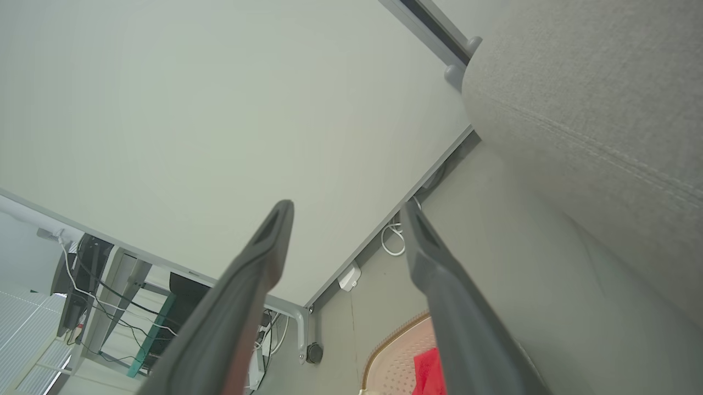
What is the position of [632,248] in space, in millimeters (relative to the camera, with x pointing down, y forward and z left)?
(42, 203, -227)

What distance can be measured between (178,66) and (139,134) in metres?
0.210

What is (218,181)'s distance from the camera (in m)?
0.749

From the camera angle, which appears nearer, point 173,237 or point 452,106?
point 452,106

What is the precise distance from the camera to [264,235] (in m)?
0.085

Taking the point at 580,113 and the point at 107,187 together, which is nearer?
the point at 580,113

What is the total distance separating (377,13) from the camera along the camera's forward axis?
1.939ft

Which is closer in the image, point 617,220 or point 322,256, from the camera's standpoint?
point 617,220

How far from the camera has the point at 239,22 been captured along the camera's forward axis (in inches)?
22.41

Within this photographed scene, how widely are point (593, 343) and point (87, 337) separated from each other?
68.31 inches

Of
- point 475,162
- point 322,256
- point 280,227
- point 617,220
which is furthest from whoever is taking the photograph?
point 322,256

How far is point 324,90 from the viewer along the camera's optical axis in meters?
0.661

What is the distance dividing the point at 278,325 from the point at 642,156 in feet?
4.916

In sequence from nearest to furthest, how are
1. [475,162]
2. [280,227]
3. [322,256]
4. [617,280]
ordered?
[280,227]
[617,280]
[475,162]
[322,256]

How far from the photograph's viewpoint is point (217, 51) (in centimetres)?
59.2

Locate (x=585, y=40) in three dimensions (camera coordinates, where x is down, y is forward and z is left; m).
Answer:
(-0.132, 0.215, -0.200)

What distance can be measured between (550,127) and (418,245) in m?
0.231

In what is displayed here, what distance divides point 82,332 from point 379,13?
1.659 metres

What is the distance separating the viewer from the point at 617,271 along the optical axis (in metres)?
0.400

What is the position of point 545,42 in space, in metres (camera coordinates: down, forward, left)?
(-0.152, 0.256, -0.195)

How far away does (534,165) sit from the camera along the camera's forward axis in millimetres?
282

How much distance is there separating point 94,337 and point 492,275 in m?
1.632

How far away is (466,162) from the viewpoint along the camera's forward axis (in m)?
0.813
